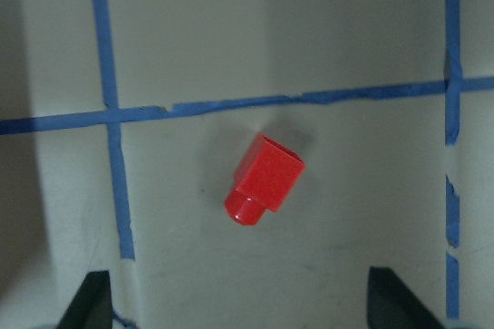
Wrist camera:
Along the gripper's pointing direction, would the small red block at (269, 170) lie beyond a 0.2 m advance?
no
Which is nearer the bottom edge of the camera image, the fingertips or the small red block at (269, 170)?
the fingertips
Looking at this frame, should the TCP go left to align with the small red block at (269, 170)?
no
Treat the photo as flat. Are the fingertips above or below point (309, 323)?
above
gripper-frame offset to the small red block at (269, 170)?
right by 0.028 m, up by 0.022 m and forward by 0.108 m
